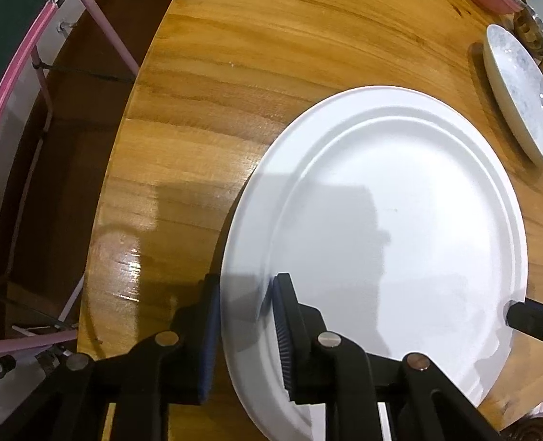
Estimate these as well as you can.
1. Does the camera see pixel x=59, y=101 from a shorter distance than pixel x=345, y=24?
No
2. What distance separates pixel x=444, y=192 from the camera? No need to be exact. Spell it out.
One hundred sixty-three millimetres
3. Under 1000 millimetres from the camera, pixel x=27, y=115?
Yes
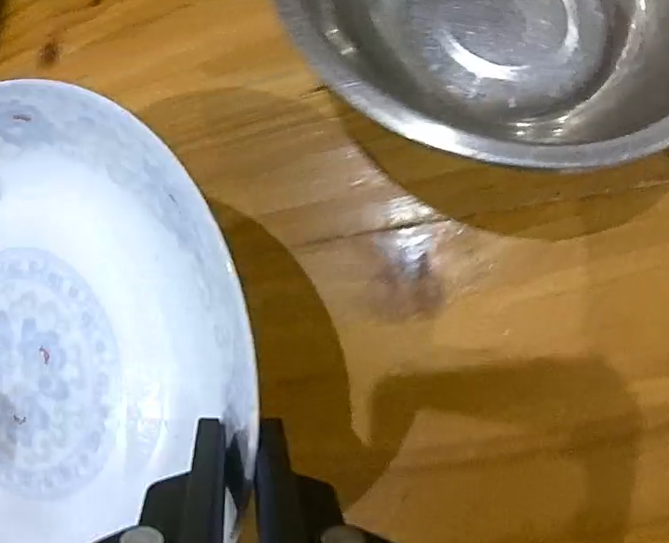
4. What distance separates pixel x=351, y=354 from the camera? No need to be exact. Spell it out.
One hundred seventy-four millimetres
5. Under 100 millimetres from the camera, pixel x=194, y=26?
No
